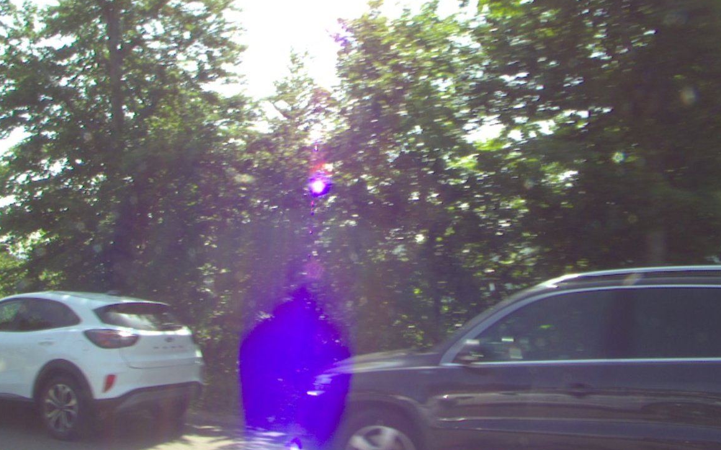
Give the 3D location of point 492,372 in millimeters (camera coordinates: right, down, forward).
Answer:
(859, 939, 4058)

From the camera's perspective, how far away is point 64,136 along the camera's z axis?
1198 cm

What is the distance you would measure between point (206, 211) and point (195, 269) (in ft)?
4.17

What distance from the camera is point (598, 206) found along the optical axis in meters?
6.90

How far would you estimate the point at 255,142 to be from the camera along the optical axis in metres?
10.2

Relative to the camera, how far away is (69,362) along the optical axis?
19.3 ft

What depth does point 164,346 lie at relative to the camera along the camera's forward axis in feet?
21.1

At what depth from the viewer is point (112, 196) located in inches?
404

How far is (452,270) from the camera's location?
23.6ft

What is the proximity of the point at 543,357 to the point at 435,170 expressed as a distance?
15.4 ft

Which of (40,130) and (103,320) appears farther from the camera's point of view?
(40,130)

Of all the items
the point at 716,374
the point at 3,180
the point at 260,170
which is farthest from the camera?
the point at 3,180

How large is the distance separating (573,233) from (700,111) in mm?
1951

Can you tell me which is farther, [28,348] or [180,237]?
[180,237]

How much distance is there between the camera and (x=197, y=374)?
6.93 m

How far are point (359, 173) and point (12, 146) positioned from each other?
8.14m

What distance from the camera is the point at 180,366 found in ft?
21.8

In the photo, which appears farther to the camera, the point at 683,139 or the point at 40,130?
the point at 40,130

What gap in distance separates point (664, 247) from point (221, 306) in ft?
21.8

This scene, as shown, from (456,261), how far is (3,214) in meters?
9.93

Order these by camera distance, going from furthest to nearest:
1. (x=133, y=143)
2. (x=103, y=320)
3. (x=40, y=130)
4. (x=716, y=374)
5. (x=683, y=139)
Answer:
(x=133, y=143), (x=40, y=130), (x=683, y=139), (x=103, y=320), (x=716, y=374)

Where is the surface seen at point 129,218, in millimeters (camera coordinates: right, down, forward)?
(-4436, -130, 11335)

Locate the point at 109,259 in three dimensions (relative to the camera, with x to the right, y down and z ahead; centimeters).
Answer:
(-502, 64, 1172)
